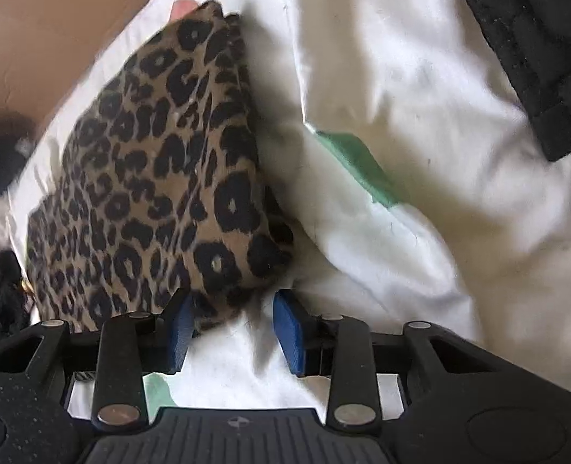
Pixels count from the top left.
How far is the point at <3, 68> from me, looking through this camera? Answer in metres. Number only.
=> 0.486
Would you say the point at <217, 36> lies more than 0.088 m from where the camera is?
=> Yes.
In this photo, does the point at <365, 360> lie less than 0.2 m from the point the shot was taken from?
=> Yes.
how far away is the point at <482, 24> from the camera in this shot
Answer in metres. Number only.
=> 0.118
Does the point at <431, 333> or the point at <255, 291> sit farther from the camera?
=> point at <255, 291>
depth of the point at <501, 376>
Answer in metres. Number only.
=> 0.065
